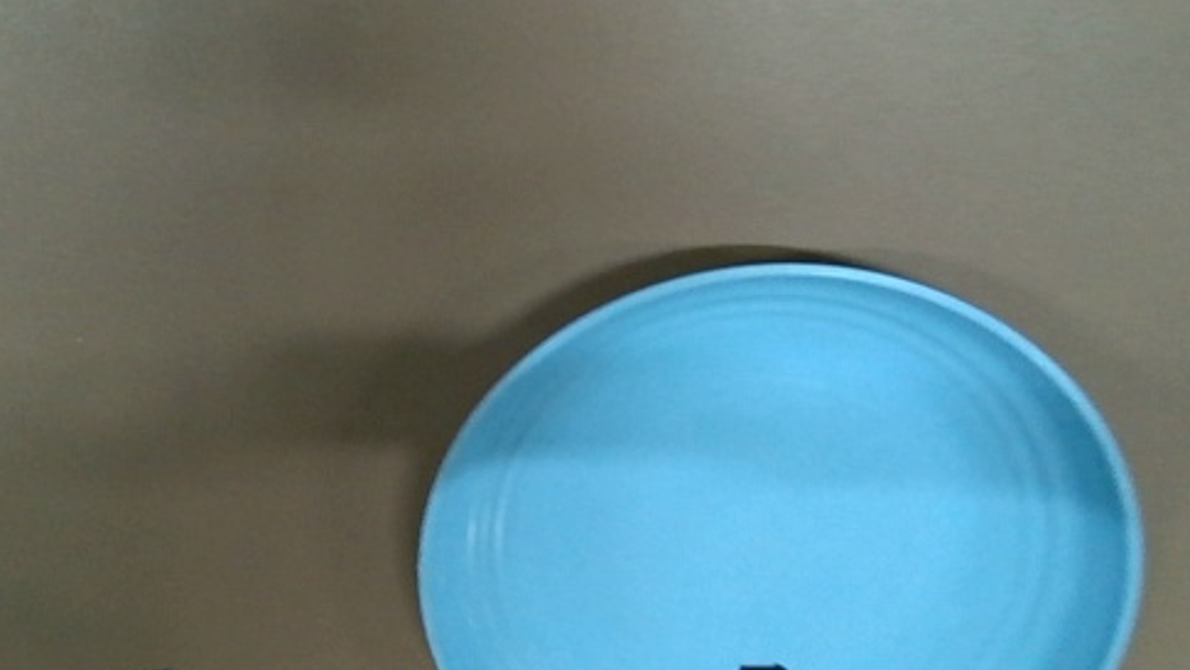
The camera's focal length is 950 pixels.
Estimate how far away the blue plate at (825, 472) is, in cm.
25.4
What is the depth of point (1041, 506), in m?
0.262
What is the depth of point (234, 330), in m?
0.276
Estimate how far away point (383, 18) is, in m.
0.241
